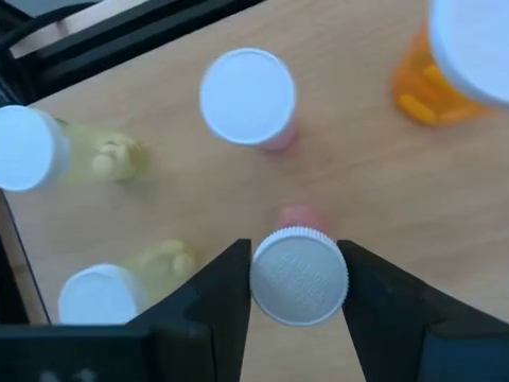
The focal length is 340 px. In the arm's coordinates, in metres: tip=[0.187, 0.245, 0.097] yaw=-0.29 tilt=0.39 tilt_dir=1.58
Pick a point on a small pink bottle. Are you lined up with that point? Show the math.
Small pink bottle: pixel (298, 275)
Spot straight below the gripper: (295, 254)
Error right in the image ≈ 0.001 m
Error up in the image ≈ -0.003 m
Image right, in the arm's axes = (cos(yaw), sin(yaw)) = (cos(-0.29), sin(-0.29)) = (0.958, -0.286)
Image up, in the arm's axes = (-sin(yaw), cos(yaw)) = (0.286, 0.958)
Move = error right · image right + error up · image up = 0.001 · (0.958, -0.286) + (-0.003) · (0.286, 0.958) = (0.000, -0.003) m
New position = tip + move = (0.187, 0.245) + (0.000, -0.003) = (0.187, 0.242) m
Length of the move = √(0.000² + (-0.003)²) = 0.003 m
Lined up (within 0.02 m)? 0.003 < 0.02, so yes
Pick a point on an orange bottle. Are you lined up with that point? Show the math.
Orange bottle: pixel (499, 57)
Spot straight below the gripper: (295, 254)
Error right in the image ≈ 0.049 m
Error up in the image ≈ 0.050 m
Image right, in the arm's axes = (cos(yaw), sin(yaw)) = (cos(-0.29), sin(-0.29)) = (0.958, -0.286)
Image up, in the arm's axes = (-sin(yaw), cos(yaw)) = (0.286, 0.958)
Move = error right · image right + error up · image up = 0.049 · (0.958, -0.286) + 0.050 · (0.286, 0.958) = (0.061, 0.034) m
New position = tip + move = (0.187, 0.245) + (0.061, 0.034) = (0.248, 0.279) m
Length of the move = √(0.061² + 0.034²) = 0.070 m
Lined up (within 0.02 m)? 0.070 ≥ 0.02, so no
